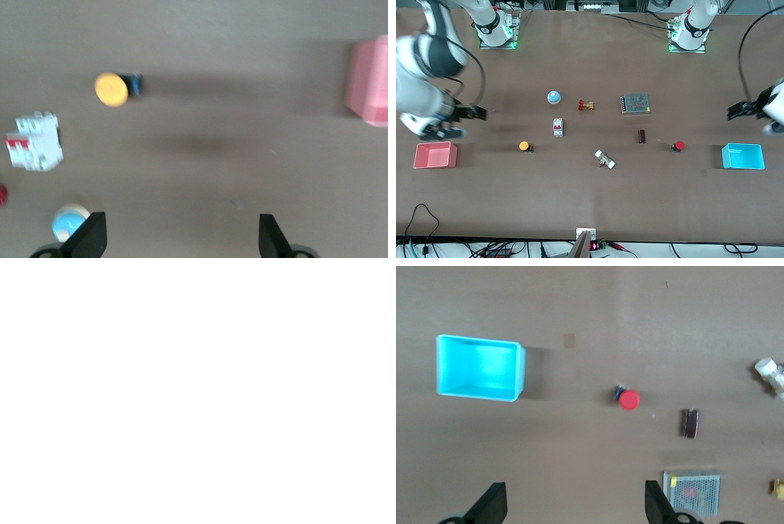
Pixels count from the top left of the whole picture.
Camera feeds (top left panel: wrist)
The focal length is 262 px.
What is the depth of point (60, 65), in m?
0.392
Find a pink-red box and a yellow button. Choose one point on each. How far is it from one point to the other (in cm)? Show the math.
Pink-red box: pixel (386, 81), depth: about 38.0 cm
Yellow button: pixel (111, 89), depth: about 32.2 cm
Offset in the image plane: about 38.3 cm
Depth offset = 38.0 - 32.2 = 5.8 cm
Distance = sqrt(offset in the image plane^2 + depth offset^2) = sqrt(38.3^2 + 5.8^2) = 38.7 cm
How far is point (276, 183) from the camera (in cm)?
43.3
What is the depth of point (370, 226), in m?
0.449
